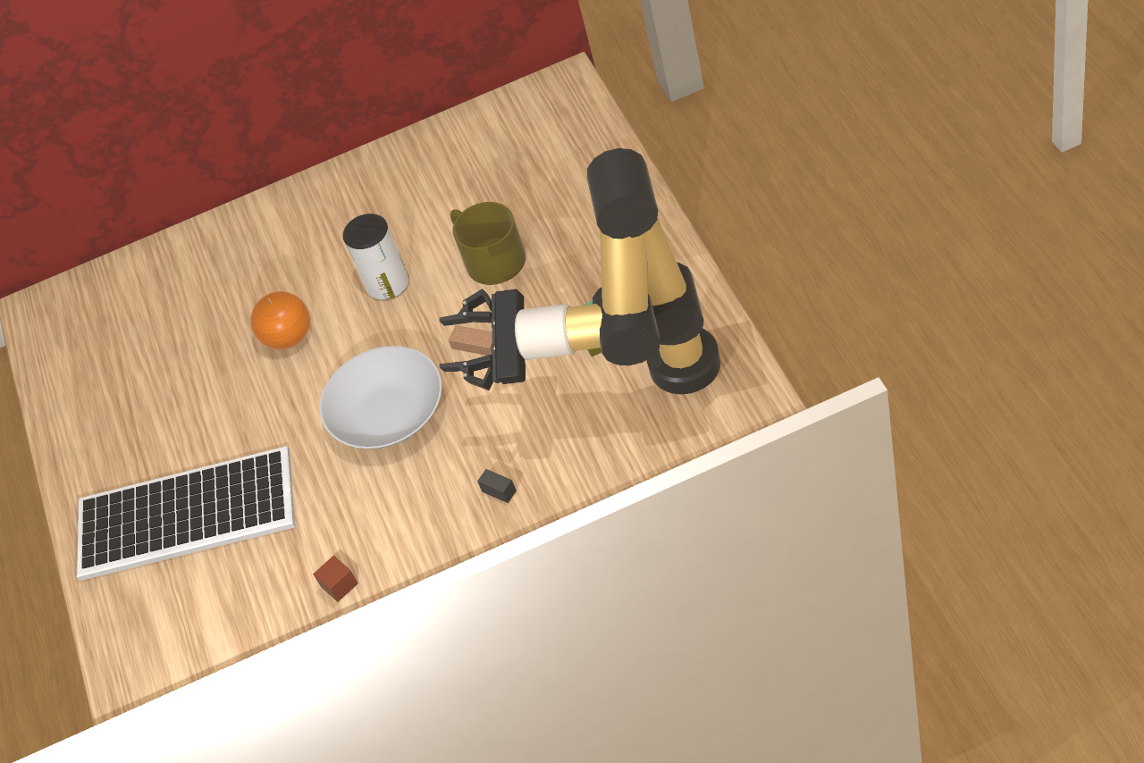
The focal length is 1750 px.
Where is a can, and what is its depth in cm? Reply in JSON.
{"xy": [375, 256], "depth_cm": 246.4}
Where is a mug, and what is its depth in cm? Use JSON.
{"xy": [488, 242], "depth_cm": 256.4}
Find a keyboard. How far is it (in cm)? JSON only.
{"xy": [184, 513], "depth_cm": 235.9}
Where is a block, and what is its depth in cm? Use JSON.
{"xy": [497, 485], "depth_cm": 227.0}
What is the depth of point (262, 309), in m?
2.474
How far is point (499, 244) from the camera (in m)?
2.458
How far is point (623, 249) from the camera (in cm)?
209.6
